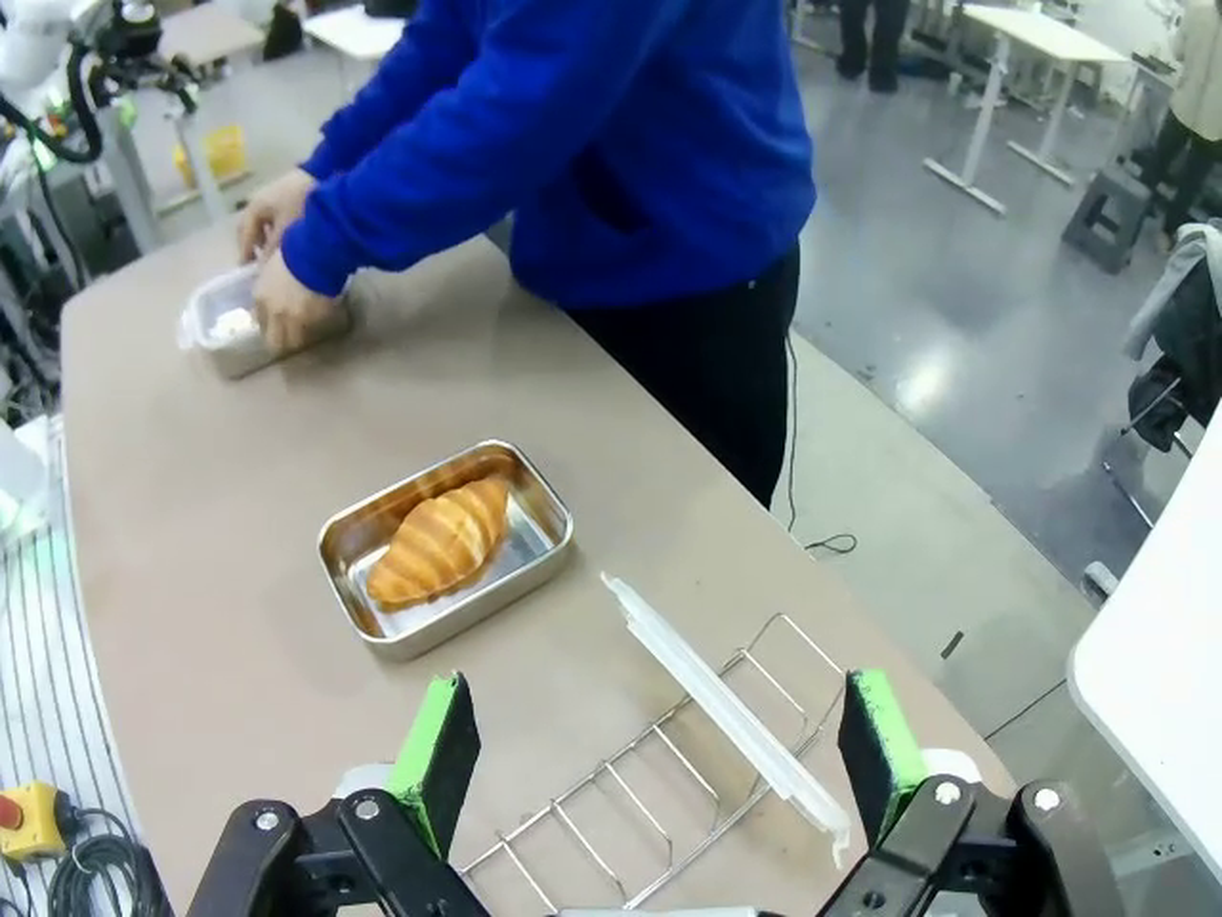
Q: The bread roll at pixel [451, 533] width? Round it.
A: 7 cm
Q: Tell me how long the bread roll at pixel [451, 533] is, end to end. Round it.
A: 13 cm
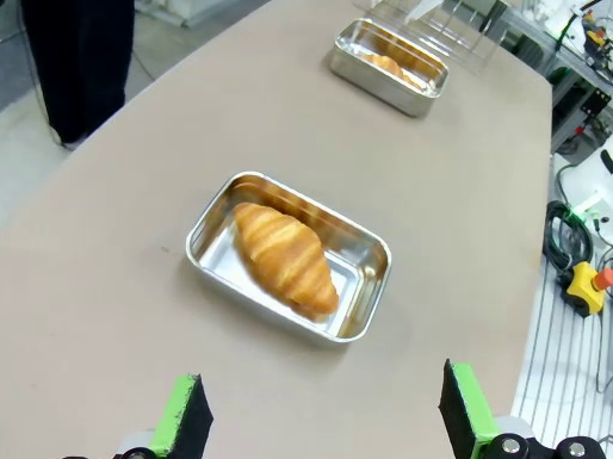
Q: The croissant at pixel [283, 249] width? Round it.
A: 7 cm
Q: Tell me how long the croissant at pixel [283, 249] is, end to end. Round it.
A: 11 cm
